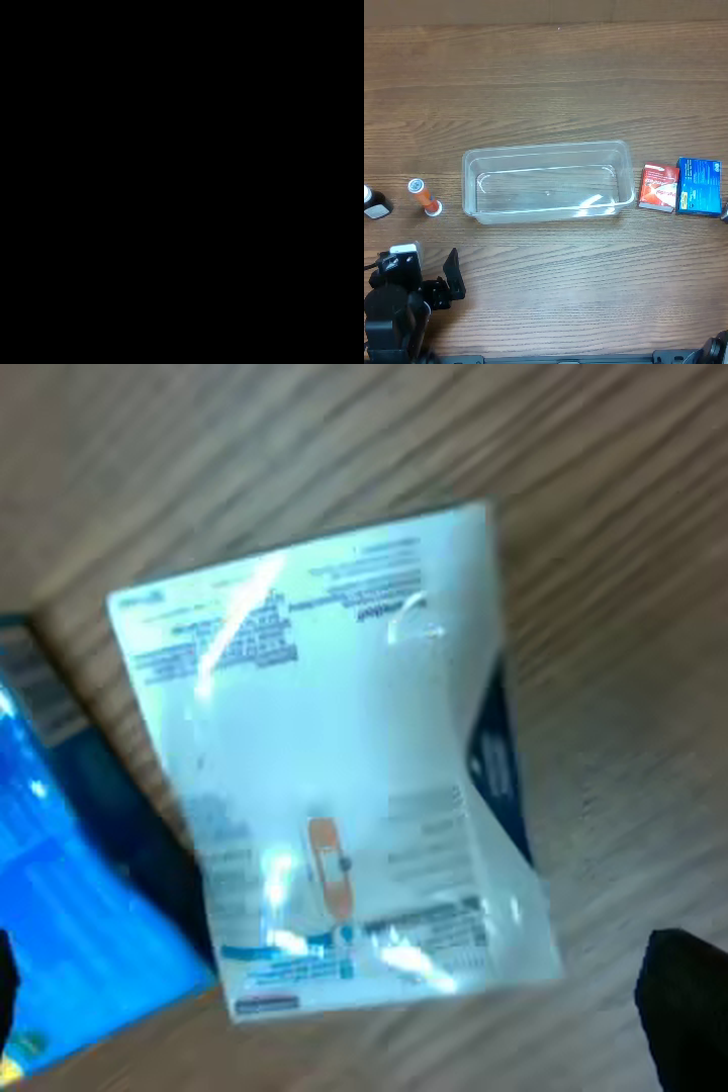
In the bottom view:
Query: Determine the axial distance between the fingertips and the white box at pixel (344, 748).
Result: ~5.4 cm
